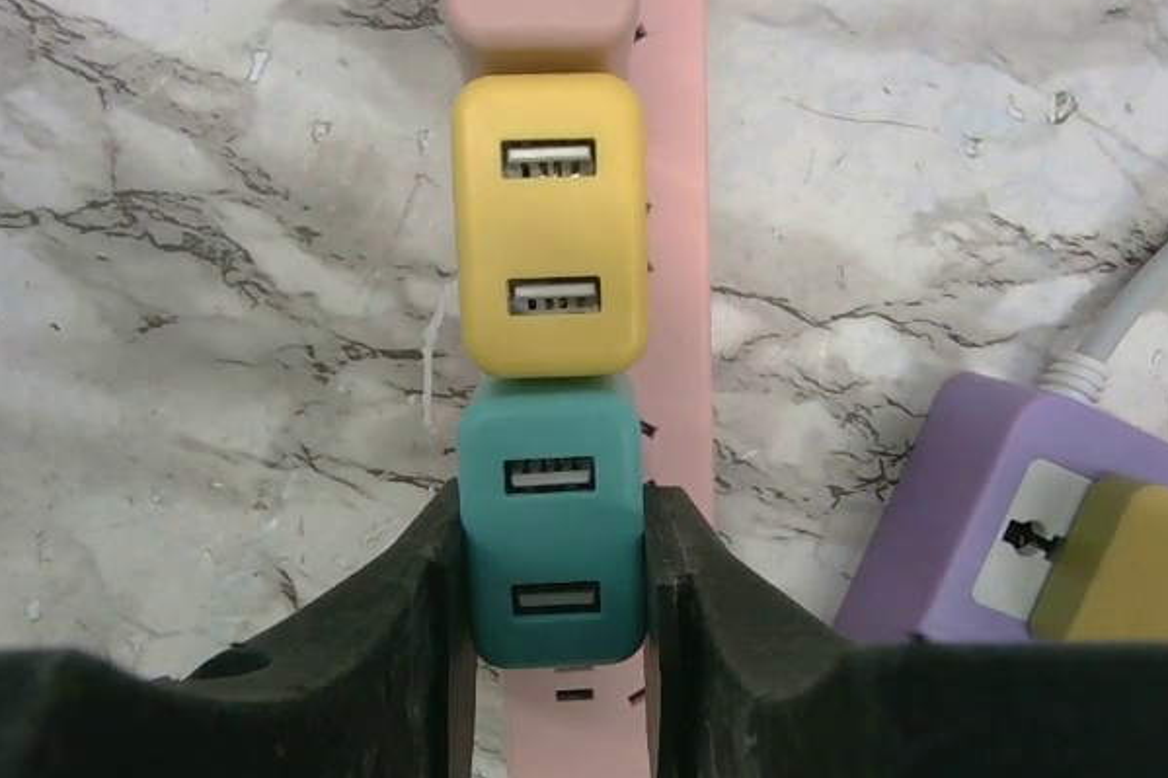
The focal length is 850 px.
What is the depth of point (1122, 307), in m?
0.200
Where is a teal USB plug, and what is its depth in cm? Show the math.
Position in the image: (550, 507)
Edges: (547, 380), (558, 665)
Size in the image = √((558 − 547)² + (665 − 380)²) = 285 px
Real size ≈ 4.0 cm
Distance from the camera = focal length × real size / size in the image = 850 × 4.0 / 285 = 11.9 cm
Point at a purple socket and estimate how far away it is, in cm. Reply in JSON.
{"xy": [993, 507], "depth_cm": 17.7}
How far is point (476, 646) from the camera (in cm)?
12.0
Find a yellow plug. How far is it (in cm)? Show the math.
Position in the image: (548, 225)
Edges: (546, 75), (555, 377)
Size in the image = √((555 − 546)² + (377 − 75)²) = 302 px
Real size ≈ 4.0 cm
Distance from the camera = focal length × real size / size in the image = 850 × 4.0 / 302 = 11.3 cm
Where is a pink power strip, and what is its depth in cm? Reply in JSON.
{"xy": [675, 293], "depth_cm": 16.2}
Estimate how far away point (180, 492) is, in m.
0.180
